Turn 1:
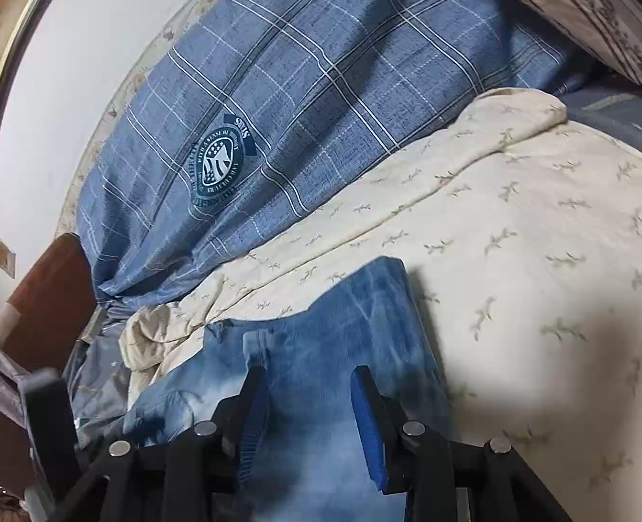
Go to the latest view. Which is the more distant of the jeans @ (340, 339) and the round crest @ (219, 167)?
the round crest

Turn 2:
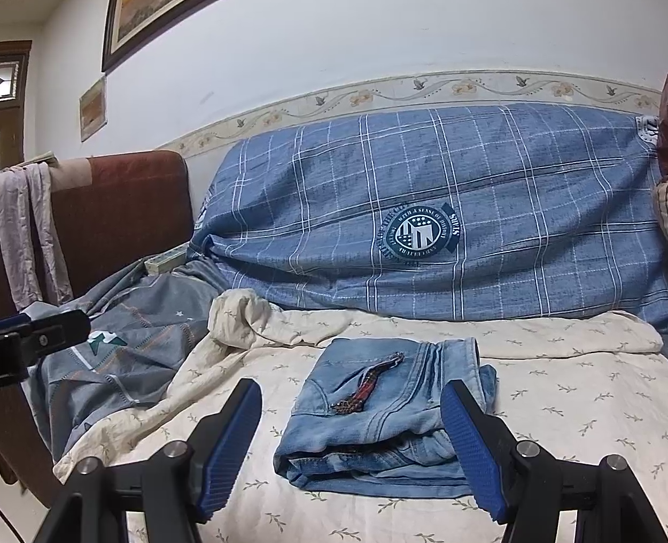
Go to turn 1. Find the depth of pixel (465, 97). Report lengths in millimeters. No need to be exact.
299 mm

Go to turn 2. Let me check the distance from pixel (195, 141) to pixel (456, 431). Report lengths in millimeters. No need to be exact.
1274 mm

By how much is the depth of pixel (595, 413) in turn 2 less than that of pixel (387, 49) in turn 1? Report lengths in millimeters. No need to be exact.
67 mm

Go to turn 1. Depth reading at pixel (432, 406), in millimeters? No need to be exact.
128 mm

